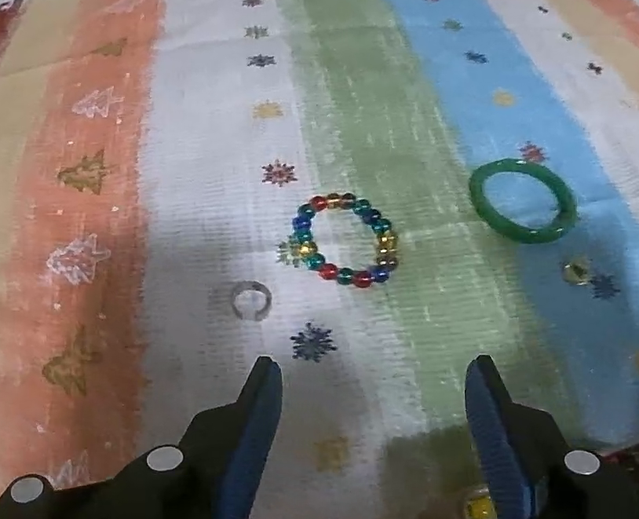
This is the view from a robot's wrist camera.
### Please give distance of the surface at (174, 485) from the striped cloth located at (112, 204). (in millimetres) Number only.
253

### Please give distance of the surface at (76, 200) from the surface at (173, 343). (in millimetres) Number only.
127

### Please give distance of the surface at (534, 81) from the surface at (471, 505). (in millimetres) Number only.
361

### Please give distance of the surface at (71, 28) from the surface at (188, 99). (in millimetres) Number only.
197

